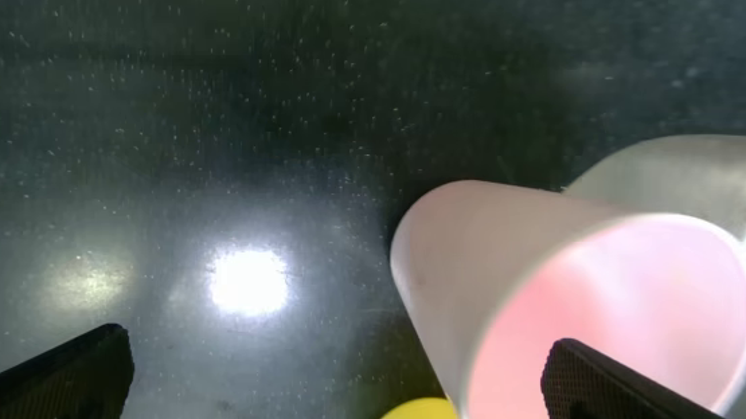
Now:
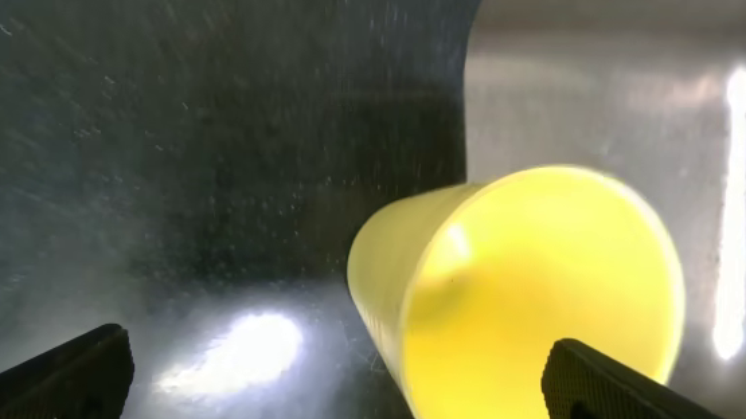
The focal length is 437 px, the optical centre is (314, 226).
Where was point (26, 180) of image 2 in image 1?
hidden
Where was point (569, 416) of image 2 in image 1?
on the gripper
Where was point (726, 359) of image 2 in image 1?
out of view
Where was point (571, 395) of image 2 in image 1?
on the gripper
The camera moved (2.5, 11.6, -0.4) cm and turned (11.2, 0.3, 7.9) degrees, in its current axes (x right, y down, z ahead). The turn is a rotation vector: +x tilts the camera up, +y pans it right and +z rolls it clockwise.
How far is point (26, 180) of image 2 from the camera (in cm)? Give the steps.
In image 1: hidden, so can't triangulate
Estimated depth ≈ 15.1 cm
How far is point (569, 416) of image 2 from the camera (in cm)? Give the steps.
In image 1: it moves with the camera, so can't triangulate
Estimated depth ≈ 8.1 cm
